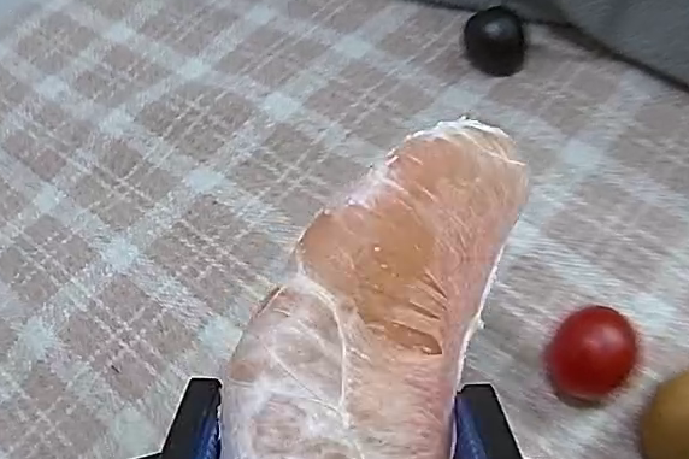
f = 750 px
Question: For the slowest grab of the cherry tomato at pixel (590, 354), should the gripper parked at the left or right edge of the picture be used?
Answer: left

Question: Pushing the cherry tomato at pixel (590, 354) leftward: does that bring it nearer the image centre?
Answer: yes

